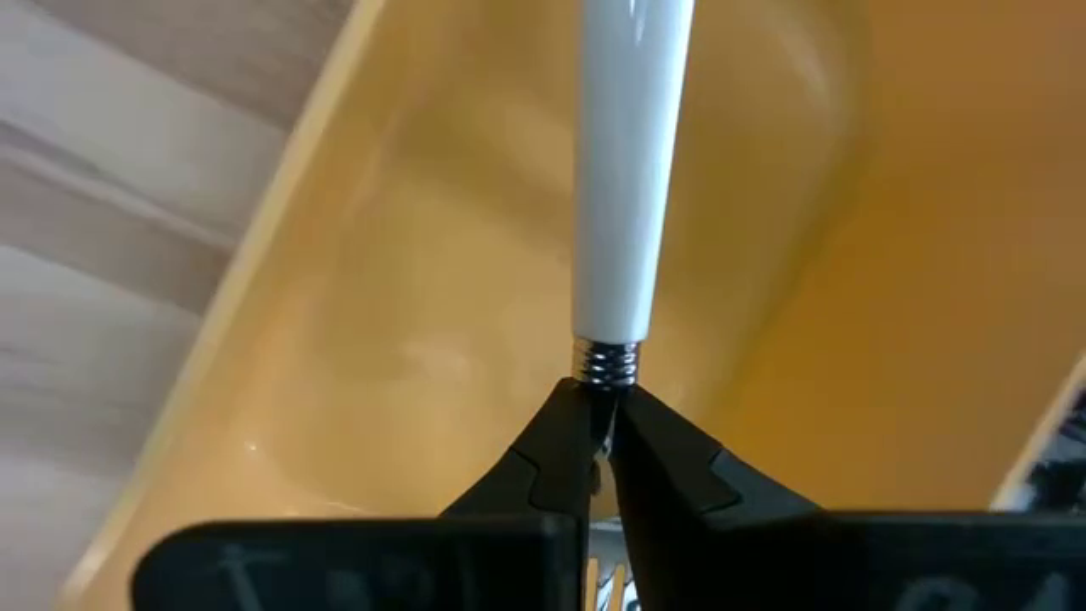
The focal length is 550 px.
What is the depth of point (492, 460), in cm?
15.2
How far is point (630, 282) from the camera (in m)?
0.09
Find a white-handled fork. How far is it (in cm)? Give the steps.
Position in the image: (625, 170)
Edges: (577, 163), (669, 175)
Size in pixels = √((669 − 577)² + (175 − 163)²) = 93 px
Physical size ≈ 1.4 cm
Depth = focal length × physical size / size in pixels = 550 × 1.4 / 93 = 8.3 cm
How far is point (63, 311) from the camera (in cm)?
11.2
